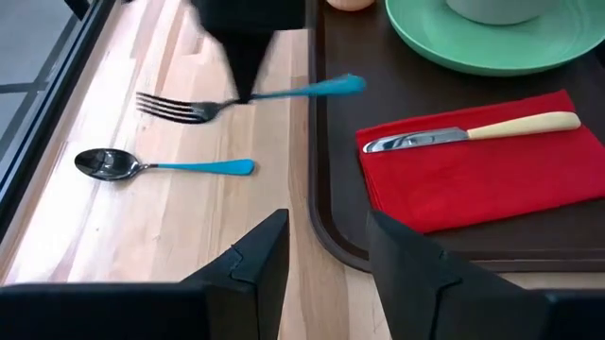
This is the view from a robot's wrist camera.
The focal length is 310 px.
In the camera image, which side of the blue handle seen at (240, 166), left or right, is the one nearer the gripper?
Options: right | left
right
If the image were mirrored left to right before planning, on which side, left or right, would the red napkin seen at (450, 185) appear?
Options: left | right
left
